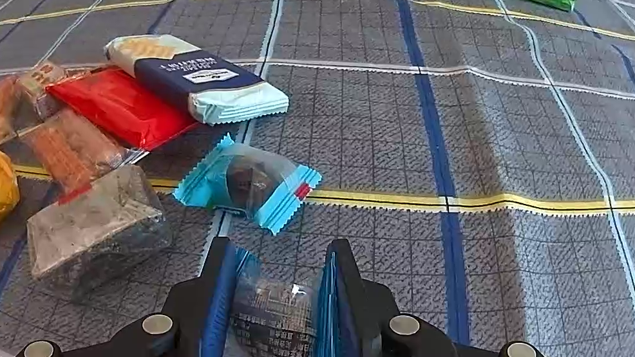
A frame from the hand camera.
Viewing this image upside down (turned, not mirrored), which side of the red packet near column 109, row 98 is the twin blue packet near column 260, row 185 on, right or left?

Left.

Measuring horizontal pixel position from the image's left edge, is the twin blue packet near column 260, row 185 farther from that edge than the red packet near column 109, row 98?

Yes.

